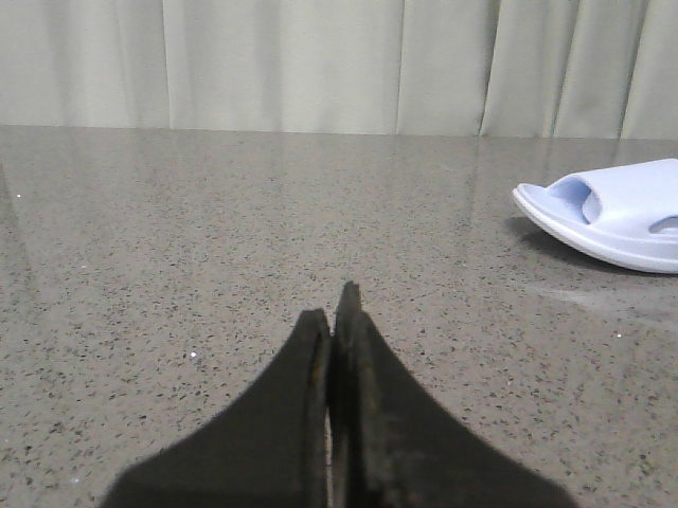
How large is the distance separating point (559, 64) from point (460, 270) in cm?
47.4

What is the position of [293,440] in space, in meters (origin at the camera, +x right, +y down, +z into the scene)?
(-0.006, 0.027, 0.066)

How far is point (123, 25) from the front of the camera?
67.2cm

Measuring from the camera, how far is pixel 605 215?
1.143 feet

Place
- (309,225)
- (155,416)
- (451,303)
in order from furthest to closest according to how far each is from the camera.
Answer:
(309,225) → (451,303) → (155,416)

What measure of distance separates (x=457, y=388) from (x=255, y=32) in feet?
1.883

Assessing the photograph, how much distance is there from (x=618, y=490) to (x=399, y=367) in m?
0.151

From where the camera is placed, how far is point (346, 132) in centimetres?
72.7

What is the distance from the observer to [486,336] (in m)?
0.280

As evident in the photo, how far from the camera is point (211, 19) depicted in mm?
669

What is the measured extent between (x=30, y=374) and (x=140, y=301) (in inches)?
2.84

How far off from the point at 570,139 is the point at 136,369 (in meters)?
0.643

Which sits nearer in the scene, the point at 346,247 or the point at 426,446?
the point at 426,446

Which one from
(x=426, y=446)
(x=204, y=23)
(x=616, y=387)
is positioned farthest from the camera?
(x=204, y=23)

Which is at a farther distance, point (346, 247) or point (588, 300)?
point (346, 247)

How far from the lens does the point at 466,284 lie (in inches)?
13.04

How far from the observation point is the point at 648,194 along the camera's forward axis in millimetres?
353

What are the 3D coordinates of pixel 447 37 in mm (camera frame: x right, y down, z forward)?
(138, -248, 670)

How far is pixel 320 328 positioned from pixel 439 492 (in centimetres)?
5.6

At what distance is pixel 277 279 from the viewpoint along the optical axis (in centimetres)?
33.3

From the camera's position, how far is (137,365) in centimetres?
25.3

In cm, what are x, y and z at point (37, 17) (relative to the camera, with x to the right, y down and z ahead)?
(-38.6, -27.3, 66.9)

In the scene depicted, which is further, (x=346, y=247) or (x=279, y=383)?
(x=346, y=247)
